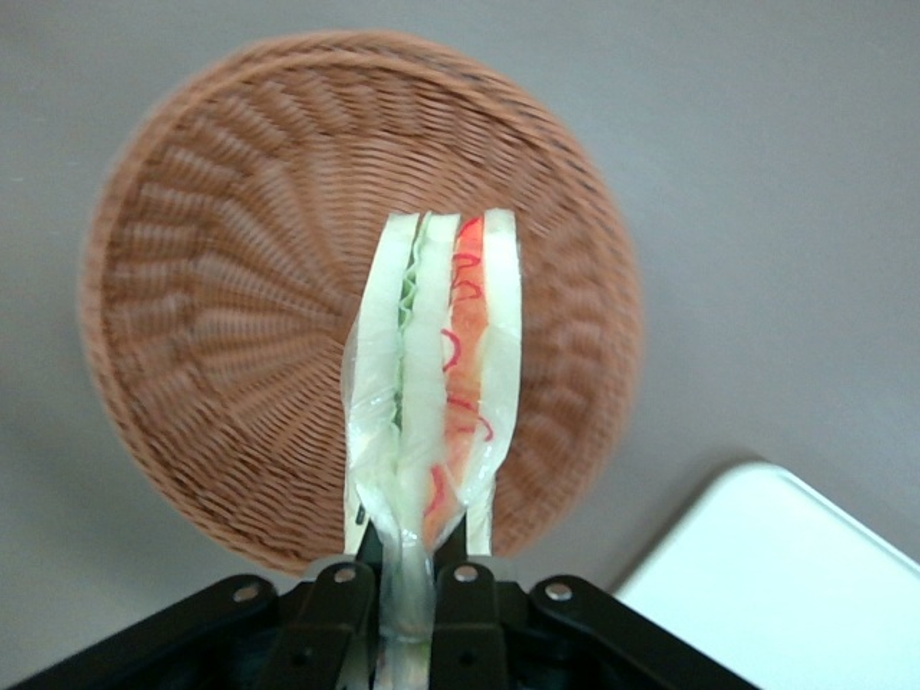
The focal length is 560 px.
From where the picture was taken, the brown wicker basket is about 32.4cm away.
